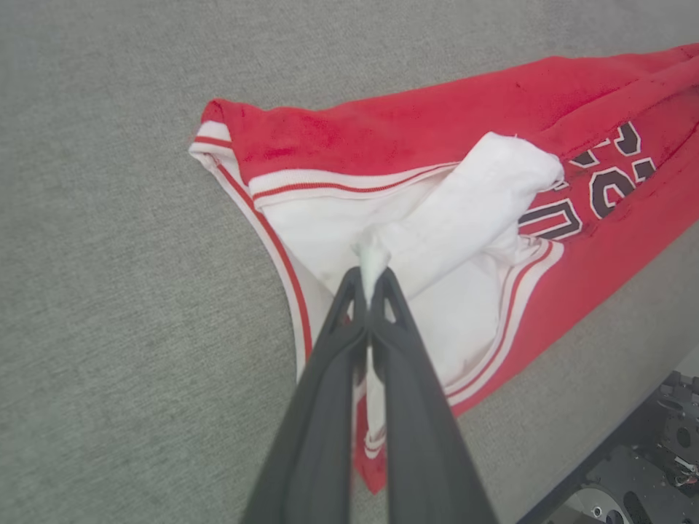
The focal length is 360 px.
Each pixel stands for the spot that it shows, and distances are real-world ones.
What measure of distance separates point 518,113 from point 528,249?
104 mm

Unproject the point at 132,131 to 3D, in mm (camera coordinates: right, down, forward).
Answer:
(-120, -73, 206)

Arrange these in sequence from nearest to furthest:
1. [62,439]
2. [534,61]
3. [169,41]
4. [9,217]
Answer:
[62,439]
[9,217]
[169,41]
[534,61]

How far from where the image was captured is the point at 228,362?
17.9 centimetres

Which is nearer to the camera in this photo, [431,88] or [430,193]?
[430,193]

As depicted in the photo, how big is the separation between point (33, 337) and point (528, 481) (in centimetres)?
27.1

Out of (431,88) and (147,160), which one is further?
(431,88)

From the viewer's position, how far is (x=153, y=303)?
180mm

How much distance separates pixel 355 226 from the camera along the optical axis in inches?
7.56

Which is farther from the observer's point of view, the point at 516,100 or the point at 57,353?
the point at 516,100

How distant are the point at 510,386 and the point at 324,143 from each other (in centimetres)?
17.9

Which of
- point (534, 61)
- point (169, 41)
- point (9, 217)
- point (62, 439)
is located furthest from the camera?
point (534, 61)

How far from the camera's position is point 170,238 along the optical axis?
190mm

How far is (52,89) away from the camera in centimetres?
21.1

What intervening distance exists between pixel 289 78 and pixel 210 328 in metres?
0.161

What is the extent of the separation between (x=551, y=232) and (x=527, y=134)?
0.071 metres

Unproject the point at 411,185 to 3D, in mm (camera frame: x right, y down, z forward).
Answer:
(37, -45, 208)

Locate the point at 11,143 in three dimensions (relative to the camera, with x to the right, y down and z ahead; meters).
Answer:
(-0.180, -0.063, 0.197)

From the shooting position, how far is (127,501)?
16.0 centimetres

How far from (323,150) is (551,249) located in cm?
15.2

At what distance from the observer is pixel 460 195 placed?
18.3cm

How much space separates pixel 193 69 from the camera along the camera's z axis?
0.735 feet

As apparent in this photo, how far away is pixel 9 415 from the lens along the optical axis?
0.529 ft
